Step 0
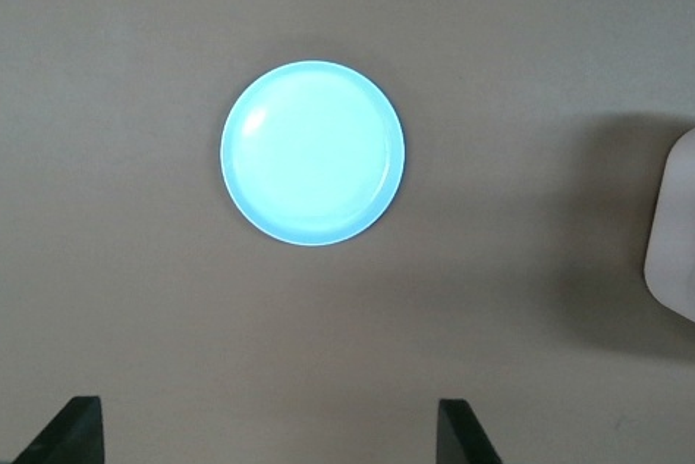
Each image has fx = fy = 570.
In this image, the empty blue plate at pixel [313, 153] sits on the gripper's right.
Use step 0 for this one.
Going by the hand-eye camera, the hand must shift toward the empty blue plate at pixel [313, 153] up.
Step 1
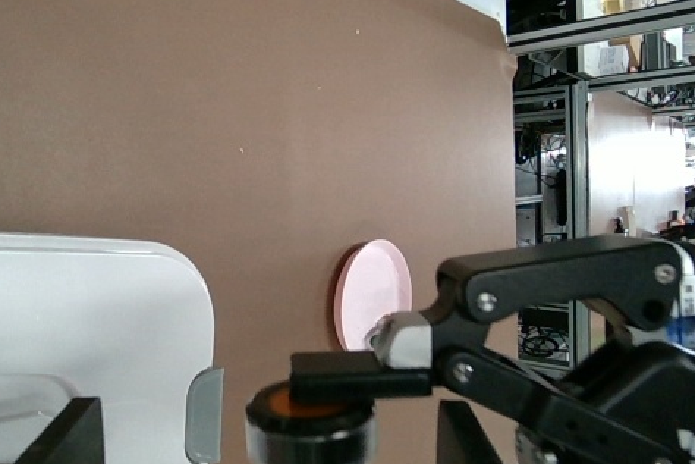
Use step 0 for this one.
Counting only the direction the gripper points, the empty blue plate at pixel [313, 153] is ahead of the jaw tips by 0.434 metres.
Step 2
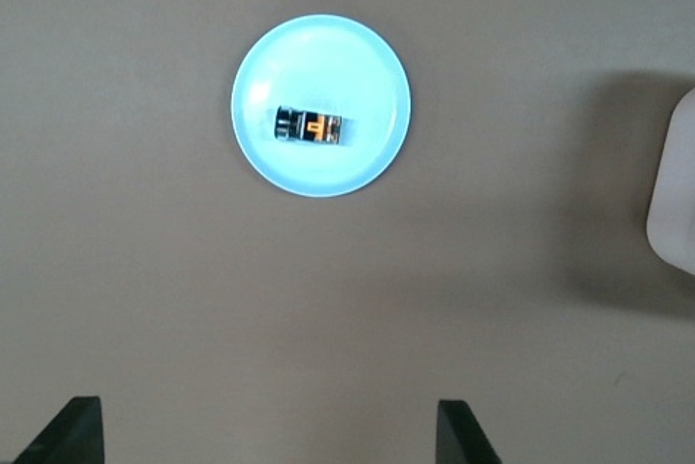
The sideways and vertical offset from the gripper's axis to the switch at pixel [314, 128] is 0.019 metres to the right and 0.114 metres up.
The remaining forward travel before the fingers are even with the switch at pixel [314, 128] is 0.421 metres.
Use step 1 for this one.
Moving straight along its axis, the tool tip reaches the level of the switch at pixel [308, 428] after 0.010 metres.
